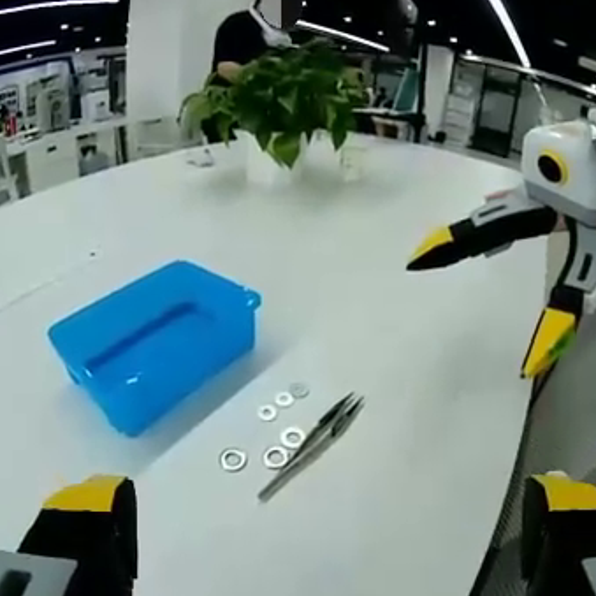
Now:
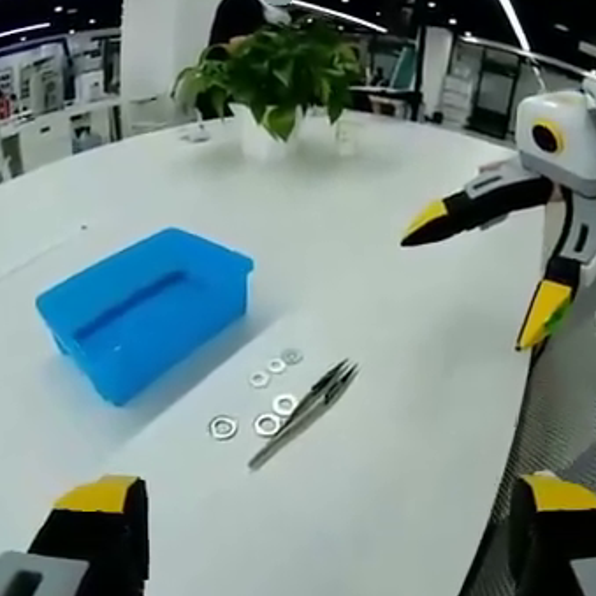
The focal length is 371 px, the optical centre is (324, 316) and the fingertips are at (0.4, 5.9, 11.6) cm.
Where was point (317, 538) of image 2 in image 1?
[324, 565]
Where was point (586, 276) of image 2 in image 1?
[589, 304]
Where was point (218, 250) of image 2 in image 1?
[227, 284]
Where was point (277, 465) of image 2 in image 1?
[286, 497]
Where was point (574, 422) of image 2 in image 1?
[574, 450]
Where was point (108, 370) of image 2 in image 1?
[120, 401]
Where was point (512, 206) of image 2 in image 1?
[516, 235]
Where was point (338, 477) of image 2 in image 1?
[344, 507]
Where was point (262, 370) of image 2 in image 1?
[271, 403]
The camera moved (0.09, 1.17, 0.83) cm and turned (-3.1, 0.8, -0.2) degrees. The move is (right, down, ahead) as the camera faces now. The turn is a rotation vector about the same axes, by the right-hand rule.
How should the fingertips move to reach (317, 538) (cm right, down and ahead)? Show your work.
Match in image 1: (324, 565)
Lens distortion: too large to triangulate
Estimated depth ≈ 18.5 cm
Right of the camera ≈ -0.4 cm
Down from the camera ≈ 12.7 cm
From the fingertips = (right, down, depth) − fingertips = (-0.4, 12.7, 18.5) − (0.4, 5.9, 11.6) = (-0.8, 6.8, 6.9) cm
Between the fingers? no
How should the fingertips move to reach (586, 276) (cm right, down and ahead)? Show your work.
Match in image 1: (589, 304)
Lens distortion: too large to triangulate
Estimated depth ≈ 20.7 cm
Right of the camera ≈ 17.9 cm
Down from the camera ≈ -2.7 cm
From the fingertips = (right, down, depth) − fingertips = (17.9, -2.7, 20.7) − (0.4, 5.9, 11.6) = (17.5, -8.6, 9.1) cm
Between the fingers? no
